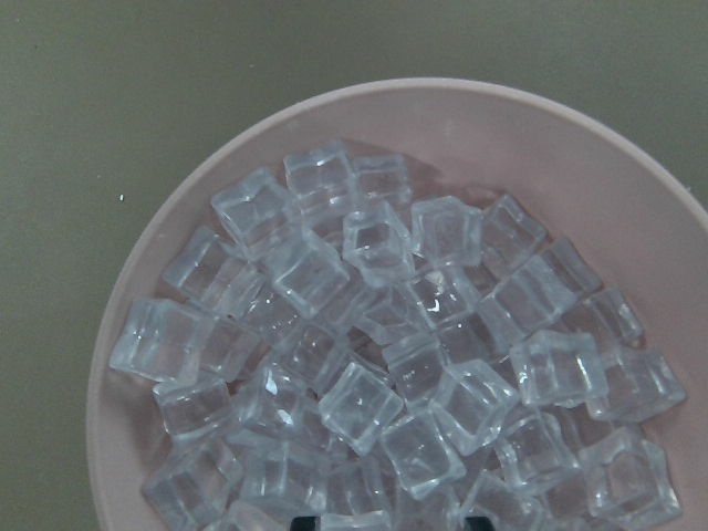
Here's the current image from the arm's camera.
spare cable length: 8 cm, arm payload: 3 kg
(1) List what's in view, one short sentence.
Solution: A round container full of transparent ice-like cubes on a plain surface, with dark gripper tips at the bottom edge.
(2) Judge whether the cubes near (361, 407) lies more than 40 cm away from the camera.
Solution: no
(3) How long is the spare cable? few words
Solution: 8 cm
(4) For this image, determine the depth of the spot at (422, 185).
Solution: 20.8 cm
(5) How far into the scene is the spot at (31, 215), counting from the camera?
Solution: 28.3 cm
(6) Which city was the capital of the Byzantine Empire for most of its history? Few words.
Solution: Constantinople
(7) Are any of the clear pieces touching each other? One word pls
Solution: Yes
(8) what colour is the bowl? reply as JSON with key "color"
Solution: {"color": "pink"}
